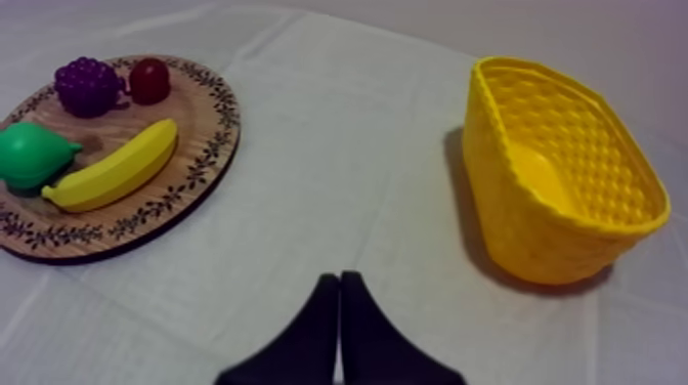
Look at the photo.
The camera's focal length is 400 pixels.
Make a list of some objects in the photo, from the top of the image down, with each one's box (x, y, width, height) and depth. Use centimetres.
1. white tablecloth: [0, 0, 688, 385]; 38.0 cm
2. round wooden plate: [0, 56, 240, 208]; 38.6 cm
3. yellow basket: [463, 57, 208, 228]; 40.3 cm
4. purple toy grapes: [54, 57, 71, 61]; 33.6 cm
5. red toy fruit: [129, 58, 42, 47]; 37.0 cm
6. yellow toy banana: [42, 119, 136, 93]; 28.8 cm
7. green toy fruit: [0, 122, 82, 68]; 26.7 cm

